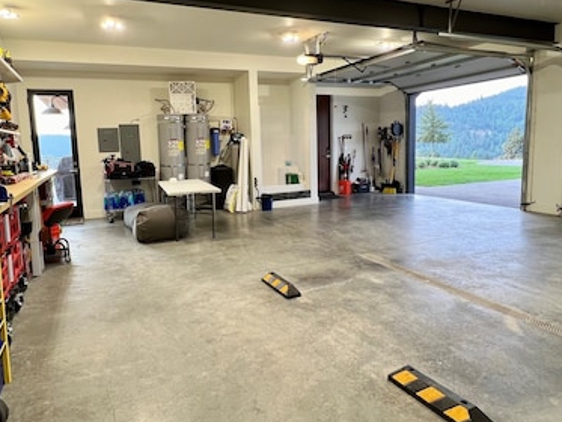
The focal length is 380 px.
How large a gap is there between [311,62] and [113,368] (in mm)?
5405

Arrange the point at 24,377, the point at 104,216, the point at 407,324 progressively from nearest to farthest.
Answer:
the point at 24,377, the point at 407,324, the point at 104,216

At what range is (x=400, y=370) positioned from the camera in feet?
7.54

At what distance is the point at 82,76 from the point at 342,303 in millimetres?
6547

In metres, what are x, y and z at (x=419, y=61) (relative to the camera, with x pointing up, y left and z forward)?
(2.96, -2.69, 7.39)

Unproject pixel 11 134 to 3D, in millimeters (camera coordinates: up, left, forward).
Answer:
(846, 2975, 3956)

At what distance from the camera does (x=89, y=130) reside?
281 inches

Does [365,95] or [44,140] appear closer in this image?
[44,140]

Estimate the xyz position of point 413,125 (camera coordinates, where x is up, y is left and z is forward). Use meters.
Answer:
(2.25, -3.42, 9.91)

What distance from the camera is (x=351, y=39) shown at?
6279 millimetres

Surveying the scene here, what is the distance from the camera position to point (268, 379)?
2.24 m

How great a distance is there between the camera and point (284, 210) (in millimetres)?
7850

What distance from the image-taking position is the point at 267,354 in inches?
97.7

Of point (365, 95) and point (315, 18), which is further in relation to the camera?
point (365, 95)

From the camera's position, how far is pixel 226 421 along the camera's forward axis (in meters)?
1.91

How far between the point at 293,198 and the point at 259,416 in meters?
6.77

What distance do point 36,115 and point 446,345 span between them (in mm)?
7565

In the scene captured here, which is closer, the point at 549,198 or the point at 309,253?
the point at 309,253

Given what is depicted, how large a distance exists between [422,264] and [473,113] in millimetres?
19277

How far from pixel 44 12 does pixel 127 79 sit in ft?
9.22

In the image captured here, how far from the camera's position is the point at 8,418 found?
190 cm

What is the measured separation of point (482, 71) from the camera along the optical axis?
26.7 ft

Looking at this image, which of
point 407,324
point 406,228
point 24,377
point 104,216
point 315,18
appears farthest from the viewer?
point 104,216
